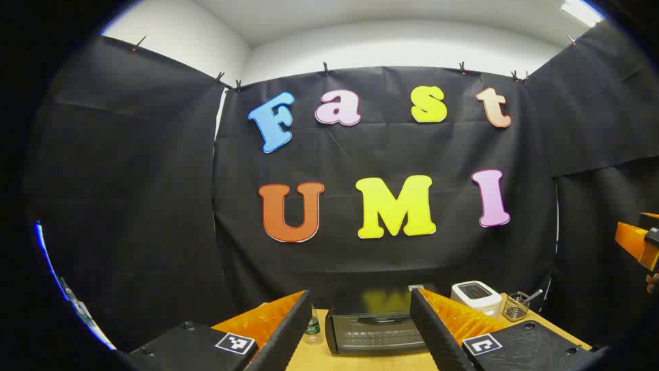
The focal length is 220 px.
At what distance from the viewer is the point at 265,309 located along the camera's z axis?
10.6 cm

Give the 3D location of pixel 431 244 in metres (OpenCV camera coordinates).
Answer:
(0.437, 0.293, 0.839)

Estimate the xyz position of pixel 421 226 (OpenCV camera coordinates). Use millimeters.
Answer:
(395, 202, 870)

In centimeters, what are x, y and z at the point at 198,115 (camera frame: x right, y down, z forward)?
(-68.8, -40.5, 91.9)

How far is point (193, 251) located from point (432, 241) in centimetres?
108.7

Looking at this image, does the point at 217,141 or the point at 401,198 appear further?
the point at 217,141

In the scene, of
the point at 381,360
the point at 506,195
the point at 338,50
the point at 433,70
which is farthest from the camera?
the point at 338,50

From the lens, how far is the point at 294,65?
1350 millimetres

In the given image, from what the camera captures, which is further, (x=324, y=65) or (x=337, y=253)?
(x=324, y=65)

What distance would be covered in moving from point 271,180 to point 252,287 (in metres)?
0.62

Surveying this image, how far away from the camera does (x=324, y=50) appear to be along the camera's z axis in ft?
4.37

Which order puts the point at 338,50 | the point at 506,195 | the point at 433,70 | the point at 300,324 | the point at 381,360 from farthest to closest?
the point at 338,50
the point at 433,70
the point at 506,195
the point at 381,360
the point at 300,324

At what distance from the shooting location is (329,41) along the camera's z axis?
1349mm

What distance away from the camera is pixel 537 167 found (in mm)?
729

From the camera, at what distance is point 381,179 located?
3.094 feet

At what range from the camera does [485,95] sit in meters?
0.88

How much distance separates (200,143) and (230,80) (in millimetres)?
527

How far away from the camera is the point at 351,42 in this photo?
4.262 ft

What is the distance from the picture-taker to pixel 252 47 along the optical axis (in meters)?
1.52

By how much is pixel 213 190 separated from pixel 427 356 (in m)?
1.17

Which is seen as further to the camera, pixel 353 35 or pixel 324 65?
pixel 353 35

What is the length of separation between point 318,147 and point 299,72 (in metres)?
0.59

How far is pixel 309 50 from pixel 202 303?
1914mm
